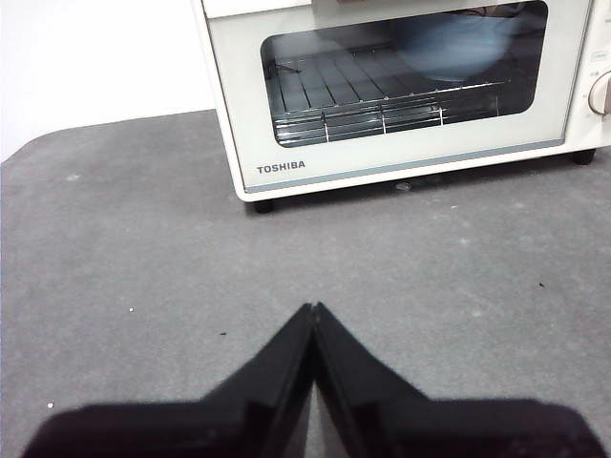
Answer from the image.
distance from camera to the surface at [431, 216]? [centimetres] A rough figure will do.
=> 38 cm
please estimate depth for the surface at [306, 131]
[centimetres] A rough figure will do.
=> 36 cm
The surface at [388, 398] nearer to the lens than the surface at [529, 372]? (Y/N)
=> Y
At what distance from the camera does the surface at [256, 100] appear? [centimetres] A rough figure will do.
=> 35 cm
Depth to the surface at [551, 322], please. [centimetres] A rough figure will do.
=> 27 cm
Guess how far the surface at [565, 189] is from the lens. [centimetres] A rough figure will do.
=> 39 cm
